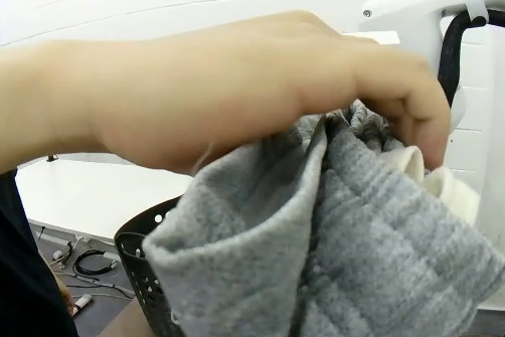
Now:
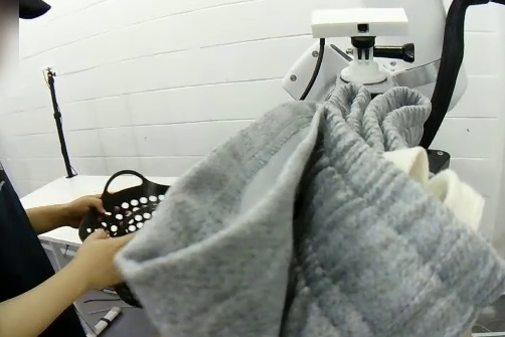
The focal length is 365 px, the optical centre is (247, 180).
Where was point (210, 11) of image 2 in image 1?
[203, 5]
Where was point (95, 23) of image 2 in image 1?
[89, 10]
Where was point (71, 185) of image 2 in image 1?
[52, 169]
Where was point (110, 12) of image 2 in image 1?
[105, 0]
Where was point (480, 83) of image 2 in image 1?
[467, 95]
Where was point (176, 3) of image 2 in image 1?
out of view
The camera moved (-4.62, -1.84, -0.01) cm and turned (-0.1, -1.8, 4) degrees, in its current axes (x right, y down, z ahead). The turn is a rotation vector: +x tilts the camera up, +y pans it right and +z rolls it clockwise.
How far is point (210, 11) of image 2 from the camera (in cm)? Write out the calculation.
Match in image 1: (203, 5)
Lens distortion: too large to triangulate
Depth by eye ≈ 163.7 cm
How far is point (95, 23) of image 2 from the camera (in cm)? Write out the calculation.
Match in image 1: (89, 10)
Lens distortion: too large to triangulate
Depth by eye ≈ 185.4 cm
